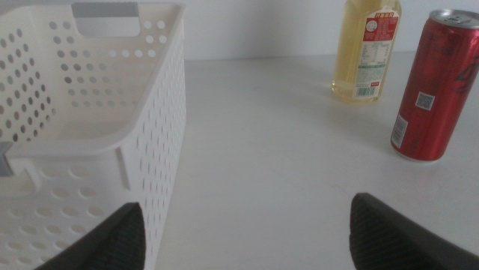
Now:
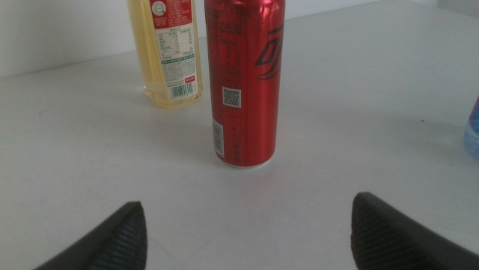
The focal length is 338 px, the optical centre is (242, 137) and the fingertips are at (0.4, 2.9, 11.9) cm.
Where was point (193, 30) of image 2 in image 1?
[390, 45]
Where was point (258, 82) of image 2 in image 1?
[451, 93]
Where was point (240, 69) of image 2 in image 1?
[440, 80]
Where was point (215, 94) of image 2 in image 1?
[409, 96]
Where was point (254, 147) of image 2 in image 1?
[429, 145]
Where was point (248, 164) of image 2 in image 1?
[419, 158]
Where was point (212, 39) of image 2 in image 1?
[422, 55]
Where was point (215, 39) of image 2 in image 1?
[425, 55]
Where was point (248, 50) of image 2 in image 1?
[452, 68]
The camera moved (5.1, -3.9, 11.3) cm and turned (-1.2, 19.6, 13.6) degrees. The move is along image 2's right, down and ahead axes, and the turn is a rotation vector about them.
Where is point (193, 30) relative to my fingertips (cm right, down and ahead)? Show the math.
Match in image 1: (390, 45)
Lens distortion: small
With the camera's turn undone = (390, 45) rotated by (1.2, -19.6, -13.6) degrees = (243, 27)
Parallax in x = 243 - 193 = 50 px
Pixels from centre = 243 - 242 = 1 px
Depth = (focal length · move right - pixels from centre · move ahead) / parallax = (338 · 5.1 - 1 · 11.3) / 50 = (1723.8 - 11.3) / 50 = 1712.5 / 50 = 34.2 cm
Right of the camera = (x - centre x) · depth / focal length = (193 - 242) · 34.2 / 338 = -5.0 cm
Down from the camera = (y - centre y) · depth / focal length = (30 - 137) · 34.2 / 338 = -10.8 cm
From the fingertips = (right, down, depth) - fingertips = (-5.0, -10.8, 34.2) - (0.4, 2.9, 11.9) = (-5.4, -13.7, 22.3) cm
Between the fingers? no
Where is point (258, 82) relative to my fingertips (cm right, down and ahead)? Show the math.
Match in image 1: (451, 93)
Lens distortion: small
With the camera's turn undone = (451, 93) rotated by (1.2, -19.6, -13.6) degrees = (302, 62)
Parallax in x = 302 - 258 = 44 px
Pixels from centre = 302 - 242 = 60 px
Depth = (focal length · move right - pixels from centre · move ahead) / parallax = (338 · 5.1 - 60 · 11.3) / 44 = (1723.8 - 678) / 44 = 1045.8 / 44 = 23.8 cm
Right of the camera = (x - centre x) · depth / focal length = (258 - 242) · 23.8 / 338 = 1.1 cm
Down from the camera = (y - centre y) · depth / focal length = (82 - 137) · 23.8 / 338 = -3.9 cm
From the fingertips = (right, down, depth) - fingertips = (1.1, -3.9, 23.8) - (0.4, 2.9, 11.9) = (0.7, -6.8, 11.9) cm
Between the fingers? no
